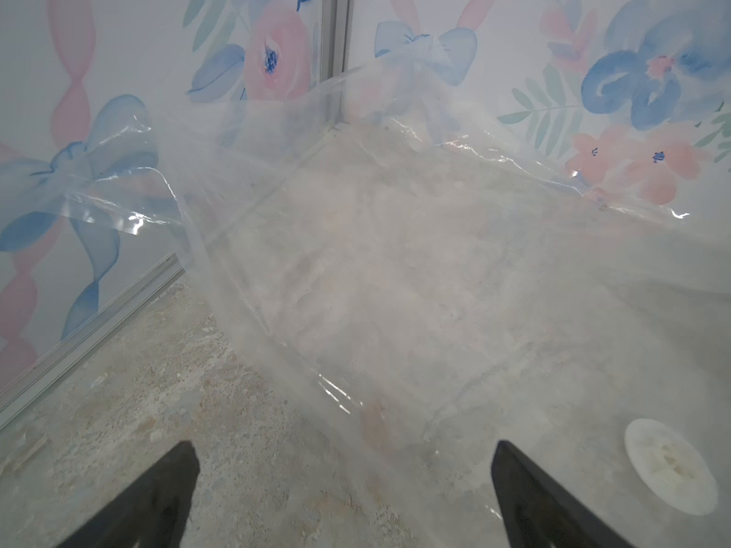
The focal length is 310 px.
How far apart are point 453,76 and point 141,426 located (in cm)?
51.4

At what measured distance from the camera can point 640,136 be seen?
0.41m

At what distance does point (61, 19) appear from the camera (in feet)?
0.58

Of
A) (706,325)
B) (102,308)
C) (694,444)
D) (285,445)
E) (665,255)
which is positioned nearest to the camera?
(285,445)

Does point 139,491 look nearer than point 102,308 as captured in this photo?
Yes

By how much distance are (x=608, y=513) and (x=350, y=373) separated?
0.18 metres

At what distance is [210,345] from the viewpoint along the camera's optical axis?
0.22m

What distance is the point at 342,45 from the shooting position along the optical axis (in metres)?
0.46

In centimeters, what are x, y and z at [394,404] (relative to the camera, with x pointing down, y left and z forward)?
(8.6, -2.0, 21.5)

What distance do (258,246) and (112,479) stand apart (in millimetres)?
187

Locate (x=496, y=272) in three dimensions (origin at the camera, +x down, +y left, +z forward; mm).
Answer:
(-1, -130, 315)

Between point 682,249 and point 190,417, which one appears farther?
point 682,249

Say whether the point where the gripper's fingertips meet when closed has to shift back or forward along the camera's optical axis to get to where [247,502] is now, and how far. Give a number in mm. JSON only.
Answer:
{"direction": "forward", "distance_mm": 72}

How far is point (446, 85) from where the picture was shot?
1.502ft

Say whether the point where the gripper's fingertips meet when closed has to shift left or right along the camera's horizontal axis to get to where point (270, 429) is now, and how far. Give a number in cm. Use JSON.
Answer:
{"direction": "left", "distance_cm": 5.5}

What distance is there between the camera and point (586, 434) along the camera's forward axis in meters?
0.23

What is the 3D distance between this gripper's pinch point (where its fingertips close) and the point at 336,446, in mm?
111

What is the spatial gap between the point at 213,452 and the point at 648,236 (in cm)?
50.8

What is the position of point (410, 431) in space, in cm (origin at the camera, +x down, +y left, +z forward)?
(9.9, -2.9, 20.6)

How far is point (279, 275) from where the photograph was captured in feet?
0.89

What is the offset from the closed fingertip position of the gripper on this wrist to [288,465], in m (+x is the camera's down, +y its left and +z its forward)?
(0.057, 0.041, 0.087)

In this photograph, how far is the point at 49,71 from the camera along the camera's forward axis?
0.18 m

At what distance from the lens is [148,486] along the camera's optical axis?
0.229 feet

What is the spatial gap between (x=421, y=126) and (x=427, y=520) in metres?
0.48

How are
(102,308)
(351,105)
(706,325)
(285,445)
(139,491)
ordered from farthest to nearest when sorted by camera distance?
1. (351,105)
2. (706,325)
3. (102,308)
4. (285,445)
5. (139,491)

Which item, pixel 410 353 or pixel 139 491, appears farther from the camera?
pixel 410 353

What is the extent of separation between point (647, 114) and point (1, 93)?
0.60 meters
